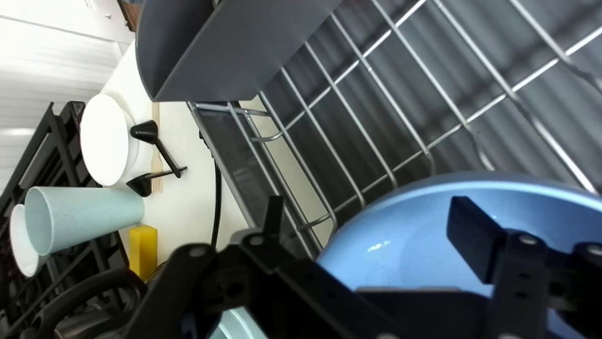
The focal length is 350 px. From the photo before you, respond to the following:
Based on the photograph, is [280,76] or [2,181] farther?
[2,181]

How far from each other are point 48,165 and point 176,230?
383 millimetres

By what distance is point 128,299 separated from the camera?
16.29 inches

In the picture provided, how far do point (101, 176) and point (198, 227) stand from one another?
0.20 meters

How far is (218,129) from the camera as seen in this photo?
0.918ft

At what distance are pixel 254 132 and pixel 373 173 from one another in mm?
113

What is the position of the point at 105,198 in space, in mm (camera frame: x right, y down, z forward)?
(-277, 41, 493)

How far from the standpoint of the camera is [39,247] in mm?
465

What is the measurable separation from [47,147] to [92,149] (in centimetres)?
20.8

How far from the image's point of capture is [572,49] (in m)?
0.20

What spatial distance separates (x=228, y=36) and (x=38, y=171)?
2.314ft

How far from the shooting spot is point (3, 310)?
890mm

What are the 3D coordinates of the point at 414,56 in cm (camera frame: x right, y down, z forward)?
(7.9, -7.9, 24.3)

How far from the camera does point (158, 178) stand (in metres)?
0.51

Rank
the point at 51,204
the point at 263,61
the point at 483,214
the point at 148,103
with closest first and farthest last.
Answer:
the point at 483,214 → the point at 263,61 → the point at 51,204 → the point at 148,103

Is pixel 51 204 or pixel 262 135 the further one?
pixel 51 204

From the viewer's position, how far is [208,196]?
444 mm

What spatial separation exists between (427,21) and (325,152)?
0.12 metres

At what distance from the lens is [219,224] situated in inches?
16.88

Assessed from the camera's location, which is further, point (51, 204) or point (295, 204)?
point (51, 204)

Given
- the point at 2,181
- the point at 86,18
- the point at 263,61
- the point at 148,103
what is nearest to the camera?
the point at 263,61

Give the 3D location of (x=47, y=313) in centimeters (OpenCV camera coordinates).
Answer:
(-24.6, 14.0, 33.7)

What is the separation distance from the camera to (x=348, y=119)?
280 millimetres
